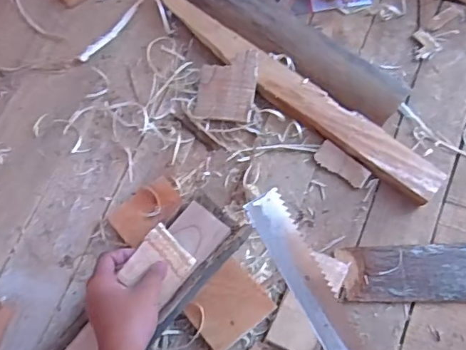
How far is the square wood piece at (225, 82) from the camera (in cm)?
68.5
